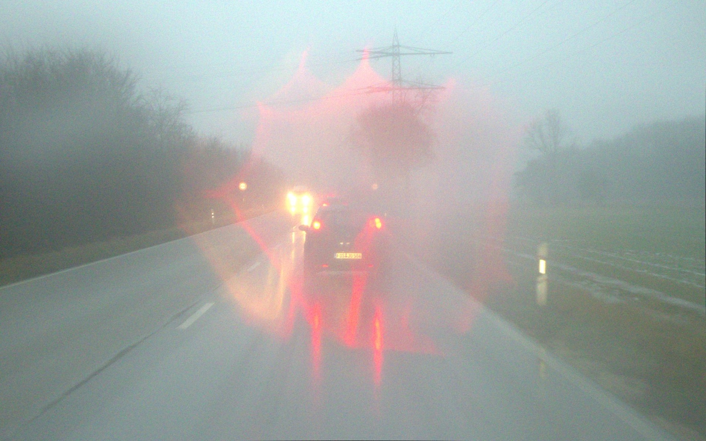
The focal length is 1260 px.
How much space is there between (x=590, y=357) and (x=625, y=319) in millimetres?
2228

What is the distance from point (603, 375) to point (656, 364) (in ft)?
1.61

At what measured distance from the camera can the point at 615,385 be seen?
10800 mm

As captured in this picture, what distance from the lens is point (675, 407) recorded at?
9.23m

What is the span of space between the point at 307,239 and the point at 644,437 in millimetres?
14491

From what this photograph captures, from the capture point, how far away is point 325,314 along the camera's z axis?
22.7 metres

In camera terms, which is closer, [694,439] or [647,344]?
[694,439]

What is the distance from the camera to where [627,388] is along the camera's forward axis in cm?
1052

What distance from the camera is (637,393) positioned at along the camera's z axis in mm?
10448

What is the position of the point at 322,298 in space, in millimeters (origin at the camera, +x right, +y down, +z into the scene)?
(-496, 1465, 22476)

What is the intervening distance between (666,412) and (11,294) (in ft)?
48.1

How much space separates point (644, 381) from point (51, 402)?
5.01 m

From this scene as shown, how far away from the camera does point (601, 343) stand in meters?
13.3

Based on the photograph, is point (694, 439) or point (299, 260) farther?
point (299, 260)

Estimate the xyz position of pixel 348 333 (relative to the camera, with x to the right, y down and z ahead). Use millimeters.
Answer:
(-46, 2085, 22606)

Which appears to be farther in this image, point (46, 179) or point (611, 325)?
point (46, 179)

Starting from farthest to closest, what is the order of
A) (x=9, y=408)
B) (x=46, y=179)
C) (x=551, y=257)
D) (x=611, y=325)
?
(x=46, y=179)
(x=551, y=257)
(x=611, y=325)
(x=9, y=408)

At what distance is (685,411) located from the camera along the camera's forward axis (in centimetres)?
919

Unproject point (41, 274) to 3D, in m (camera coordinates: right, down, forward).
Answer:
(-6.05, 1.13, 24.69)

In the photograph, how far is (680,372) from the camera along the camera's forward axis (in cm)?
1102

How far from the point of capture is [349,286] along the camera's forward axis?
22602mm

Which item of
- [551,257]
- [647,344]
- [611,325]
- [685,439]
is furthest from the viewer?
[551,257]

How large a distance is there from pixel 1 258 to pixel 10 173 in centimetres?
266
